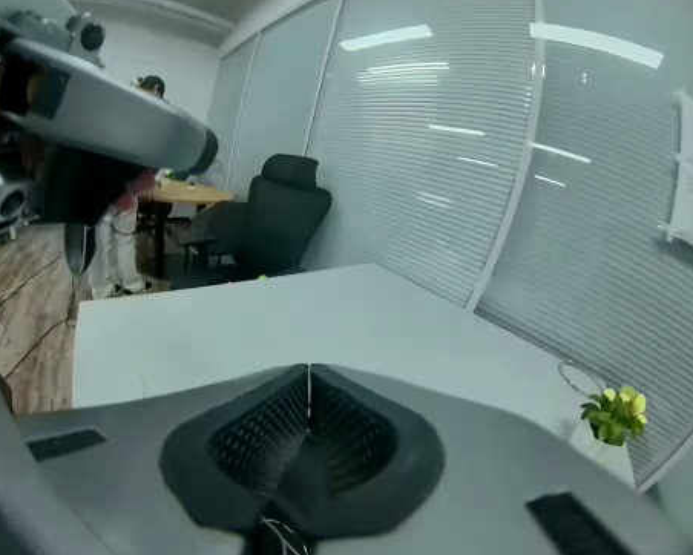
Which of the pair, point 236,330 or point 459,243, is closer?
point 236,330

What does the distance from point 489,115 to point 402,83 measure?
0.399 meters

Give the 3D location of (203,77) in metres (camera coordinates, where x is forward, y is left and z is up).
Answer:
(1.706, 1.558, 2.216)

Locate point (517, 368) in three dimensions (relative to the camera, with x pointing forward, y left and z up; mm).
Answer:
(528, -439, -241)

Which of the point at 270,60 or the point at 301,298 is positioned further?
the point at 270,60

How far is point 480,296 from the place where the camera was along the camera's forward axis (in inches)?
30.42

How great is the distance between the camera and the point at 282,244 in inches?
44.00

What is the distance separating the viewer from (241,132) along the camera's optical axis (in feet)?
5.102

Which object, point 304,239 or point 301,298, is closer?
point 301,298

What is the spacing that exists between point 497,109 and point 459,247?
1.667 feet

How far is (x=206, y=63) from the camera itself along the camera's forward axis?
1.641 meters

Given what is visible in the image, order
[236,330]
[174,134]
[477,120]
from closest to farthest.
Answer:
1. [174,134]
2. [236,330]
3. [477,120]

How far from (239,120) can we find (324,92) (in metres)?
1.000

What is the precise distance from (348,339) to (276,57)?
1898 millimetres

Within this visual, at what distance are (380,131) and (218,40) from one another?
267.8 centimetres

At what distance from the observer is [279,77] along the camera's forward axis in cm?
118.9

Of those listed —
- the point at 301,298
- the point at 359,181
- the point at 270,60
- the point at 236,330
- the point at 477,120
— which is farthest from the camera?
the point at 270,60

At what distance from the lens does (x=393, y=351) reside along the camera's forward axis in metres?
0.488

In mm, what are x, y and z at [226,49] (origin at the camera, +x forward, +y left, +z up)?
(1547, 1217, 2397)

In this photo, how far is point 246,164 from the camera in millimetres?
1572

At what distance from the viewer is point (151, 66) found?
127.9cm

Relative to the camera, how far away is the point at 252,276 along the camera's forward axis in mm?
1195

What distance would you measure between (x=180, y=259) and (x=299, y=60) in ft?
5.961
